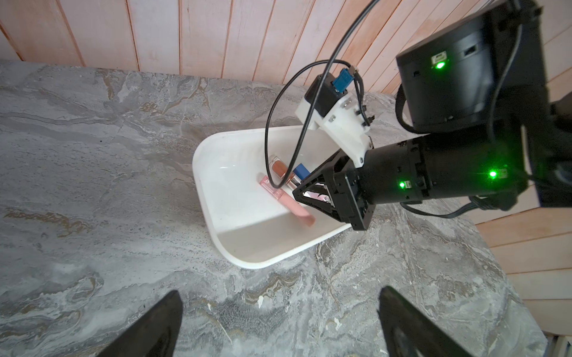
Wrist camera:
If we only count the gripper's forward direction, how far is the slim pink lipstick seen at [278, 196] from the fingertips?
Counting only the direction the gripper points, the slim pink lipstick seen at [278, 196] is ahead of the jaw tips by 191 mm.
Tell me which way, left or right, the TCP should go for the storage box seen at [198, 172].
To center on the storage box seen at [198, 172], the arm must translate left.
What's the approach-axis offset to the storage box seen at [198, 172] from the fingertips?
In the gripper's forward direction, the gap from the tips to the storage box seen at [198, 172] measures 142 mm.
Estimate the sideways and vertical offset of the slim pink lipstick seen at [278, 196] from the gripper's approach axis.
Aligning the claw with the slim pink lipstick seen at [278, 196] in the end effector's frame takes 3 mm left and 63 mm down.
